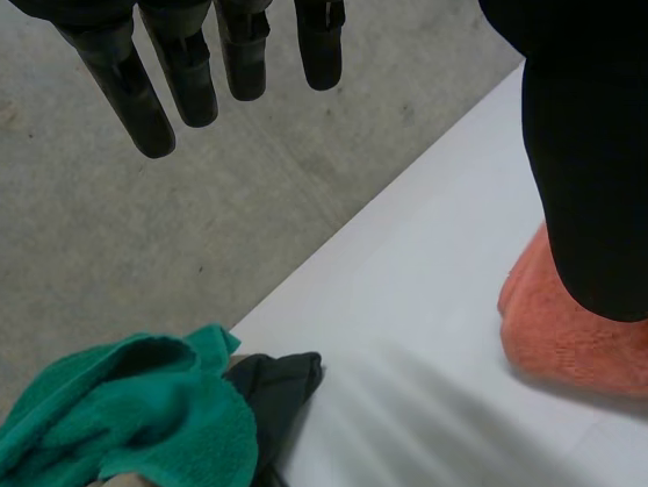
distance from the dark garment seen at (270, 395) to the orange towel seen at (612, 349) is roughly 10.5 in
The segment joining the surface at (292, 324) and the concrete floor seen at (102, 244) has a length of 11.7 in.
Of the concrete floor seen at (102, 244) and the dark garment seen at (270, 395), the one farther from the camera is the concrete floor.
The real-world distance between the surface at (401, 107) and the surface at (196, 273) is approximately 16.7 in.
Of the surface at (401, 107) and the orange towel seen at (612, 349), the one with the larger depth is the surface at (401, 107).
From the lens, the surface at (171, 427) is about 11.5 in away.
